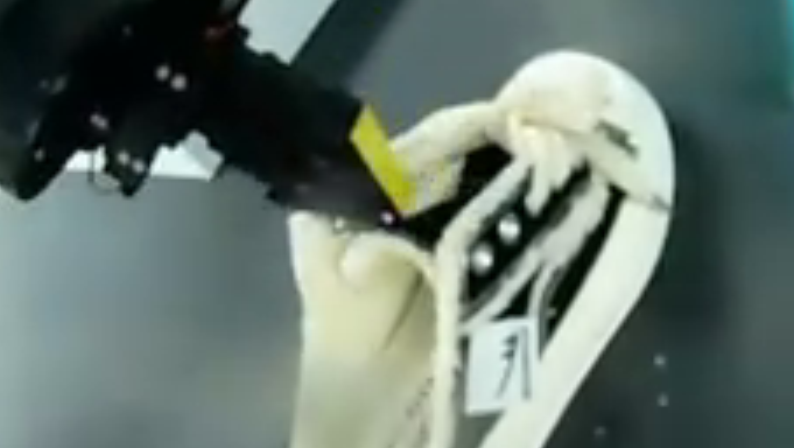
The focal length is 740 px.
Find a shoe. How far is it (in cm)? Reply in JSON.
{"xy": [456, 327], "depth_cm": 26.0}
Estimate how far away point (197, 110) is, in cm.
25.8
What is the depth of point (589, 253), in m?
0.294
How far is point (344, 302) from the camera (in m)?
0.301
